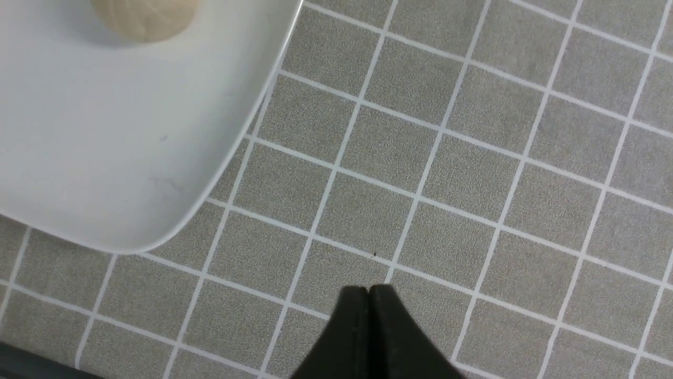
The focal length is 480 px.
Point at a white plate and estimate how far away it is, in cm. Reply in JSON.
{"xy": [127, 115], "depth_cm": 25.8}
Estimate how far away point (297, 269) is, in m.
0.27
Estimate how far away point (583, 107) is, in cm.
27.3
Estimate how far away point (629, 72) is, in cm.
27.4
